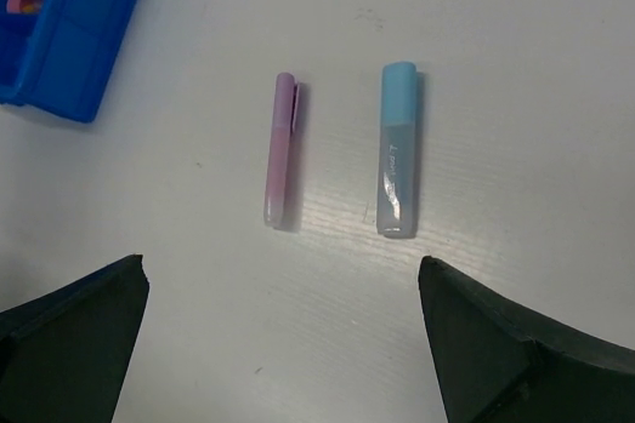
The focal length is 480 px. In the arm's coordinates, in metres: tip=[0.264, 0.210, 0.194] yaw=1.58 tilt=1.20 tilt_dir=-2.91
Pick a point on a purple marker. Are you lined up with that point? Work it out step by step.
Purple marker: at (287, 89)
Spot straight below the gripper: (429, 304)
Error right in the image ≈ -0.089 m
Error up in the image ≈ 0.161 m
Image right, in the arm's axes = (cos(yaw), sin(yaw)) = (cos(1.58), sin(1.58)) = (-0.009, 1.000)
Image up, in the arm's axes = (-sin(yaw), cos(yaw)) = (-1.000, -0.009)
Move = error right × image right + error up × image up = -0.089 × (-0.009, 1.000) + 0.161 × (-1.000, -0.009) = (-0.160, -0.090) m
Goal = tip + move = (0.264, 0.210) + (-0.160, -0.090) = (0.104, 0.120) m
Distance to move = √((-0.160)² + (-0.090)²) = 0.184 m
Lined up (within 0.02 m)? 0.184 ≥ 0.02, so no
